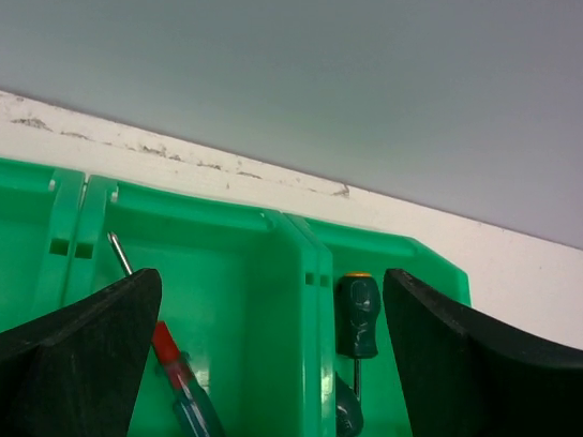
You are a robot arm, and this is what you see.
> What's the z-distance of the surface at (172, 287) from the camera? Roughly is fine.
10in
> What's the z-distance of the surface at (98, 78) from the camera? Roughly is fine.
10in
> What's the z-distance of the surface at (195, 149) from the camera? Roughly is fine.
12in
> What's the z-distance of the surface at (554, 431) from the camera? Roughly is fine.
2in
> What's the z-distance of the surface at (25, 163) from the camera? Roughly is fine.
8in
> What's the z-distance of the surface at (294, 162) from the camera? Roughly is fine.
13in
